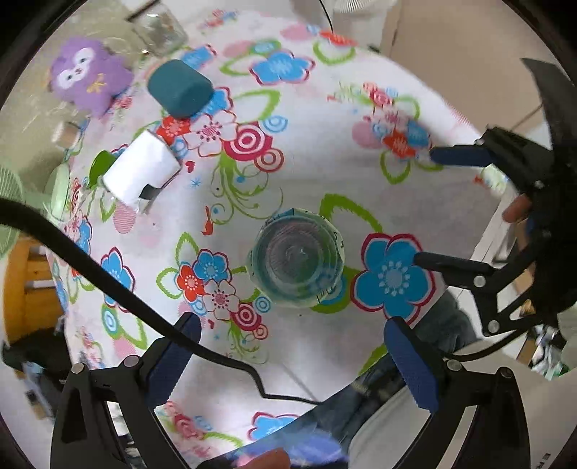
1. I want to know how far the floral tablecloth at column 324, row 162 is from the camera. In cm, please. A rough figure will do. Number only.
21
2. From the camera, how far is the spot at column 207, row 192? In cm, please. A rough figure will do. Number only.
22
3. The spot at column 276, row 119 nearer to the lens than the spot at column 293, row 249? (yes/no)
no
4. how far away is the spot at column 119, row 174 from the camera in this shot
In cm, please. A rough figure will do. Number only.
17
5. What is the depth value of the spot at column 369, row 144? In cm, please. A rough figure will do. Number only.
20
6. What distance is the spot at column 229, row 370 from the camera at? In cm, please. A rough figure will do. Number only.
21
7. Measure how far the floral tablecloth at column 324, row 162 and the spot at column 369, row 144 are from each other. In cm, please. A rough figure will do. Number only.
5
8. Estimate depth: the spot at column 220, row 424. In cm, please. A rough figure will do. Number only.
21
